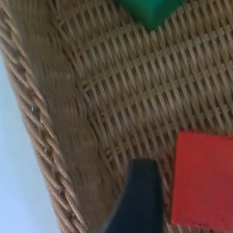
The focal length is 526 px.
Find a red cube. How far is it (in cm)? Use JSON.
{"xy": [220, 182], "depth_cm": 28.0}
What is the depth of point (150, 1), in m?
0.311
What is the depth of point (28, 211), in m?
0.342
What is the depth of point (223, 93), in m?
0.344
